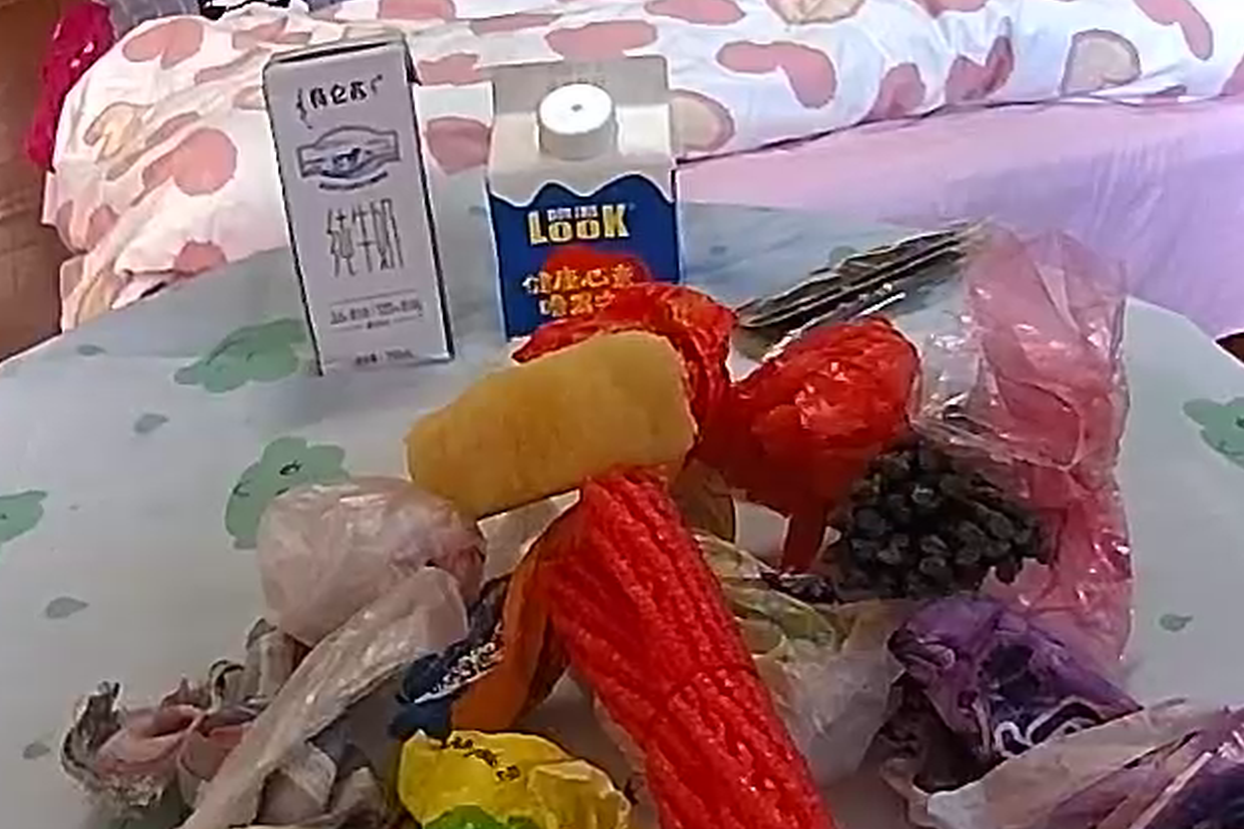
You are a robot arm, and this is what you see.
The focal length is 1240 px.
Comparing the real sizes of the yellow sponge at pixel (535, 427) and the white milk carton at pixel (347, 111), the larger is the white milk carton.
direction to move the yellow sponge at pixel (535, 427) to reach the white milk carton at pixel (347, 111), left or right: left
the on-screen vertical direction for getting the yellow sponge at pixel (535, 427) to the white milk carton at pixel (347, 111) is up
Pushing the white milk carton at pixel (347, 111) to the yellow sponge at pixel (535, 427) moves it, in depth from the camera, closer
